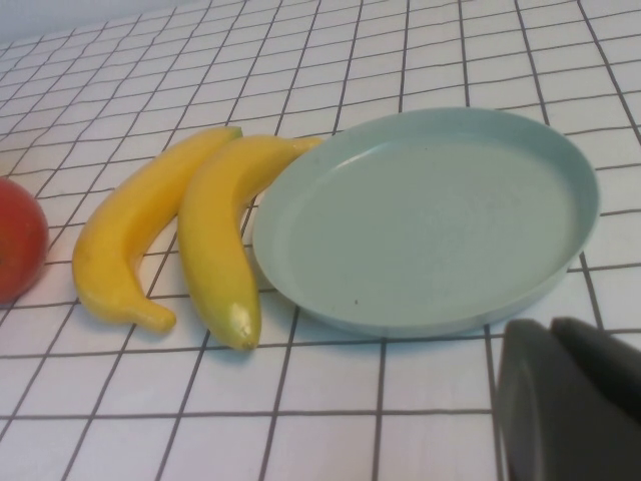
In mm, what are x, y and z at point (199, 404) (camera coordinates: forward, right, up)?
(281, -55, -69)

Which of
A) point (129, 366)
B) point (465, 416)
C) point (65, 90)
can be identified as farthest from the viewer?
point (65, 90)

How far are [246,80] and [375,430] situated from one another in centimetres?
38.3

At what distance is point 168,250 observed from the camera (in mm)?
369

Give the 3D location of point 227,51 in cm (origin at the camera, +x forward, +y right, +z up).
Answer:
(60.3, -9.0, 19.9)

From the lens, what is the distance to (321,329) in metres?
0.29

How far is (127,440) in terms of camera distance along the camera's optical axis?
10.87 inches

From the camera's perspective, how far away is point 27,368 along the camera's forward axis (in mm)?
329

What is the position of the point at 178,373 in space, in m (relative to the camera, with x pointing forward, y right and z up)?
(0.298, -0.068, -0.059)

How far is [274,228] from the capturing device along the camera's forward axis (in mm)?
344

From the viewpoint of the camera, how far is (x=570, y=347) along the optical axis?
4.00 inches

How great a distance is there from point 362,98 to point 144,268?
215 millimetres

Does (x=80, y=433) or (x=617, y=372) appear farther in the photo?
(x=80, y=433)

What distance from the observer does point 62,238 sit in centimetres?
41.1

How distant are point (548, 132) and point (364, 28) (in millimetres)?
280

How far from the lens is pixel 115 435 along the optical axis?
279 millimetres

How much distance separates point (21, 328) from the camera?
352mm

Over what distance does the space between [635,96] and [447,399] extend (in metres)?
0.25

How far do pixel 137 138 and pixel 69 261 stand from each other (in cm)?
16.0

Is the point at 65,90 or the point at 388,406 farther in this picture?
the point at 65,90

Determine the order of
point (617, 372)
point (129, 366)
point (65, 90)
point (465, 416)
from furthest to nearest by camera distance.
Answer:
point (65, 90) > point (129, 366) > point (465, 416) > point (617, 372)

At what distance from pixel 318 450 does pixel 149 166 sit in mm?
232

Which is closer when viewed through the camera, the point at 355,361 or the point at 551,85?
the point at 355,361
